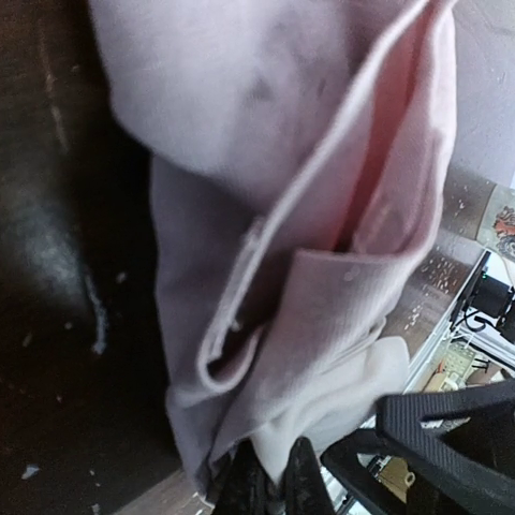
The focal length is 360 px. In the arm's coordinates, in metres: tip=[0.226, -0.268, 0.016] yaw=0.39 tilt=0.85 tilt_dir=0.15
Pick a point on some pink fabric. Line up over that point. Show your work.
Pink fabric: pixel (296, 118)
Where the gripper would land: (241, 424)
Gap right in the picture ≈ 0.013 m
Gap up in the picture ≈ 0.084 m
Picture right, in the arm's axes = (cos(yaw), sin(yaw)) = (cos(0.39), sin(0.39)) = (0.925, 0.380)
Picture up, in the arm's axes = (-sin(yaw), cos(yaw)) = (-0.380, 0.925)
Move = gap right * picture right + gap up * picture up = 0.013 * (0.925, 0.380) + 0.084 * (-0.380, 0.925) = (-0.020, 0.083) m
Target = tip + move = (0.226, -0.268) + (-0.020, 0.083) = (0.206, -0.185) m
Distance to move = sqrt((-0.020)^2 + 0.083^2) = 0.085 m
Already lined up (within 0.02 m)? 0.085 >= 0.02, so no
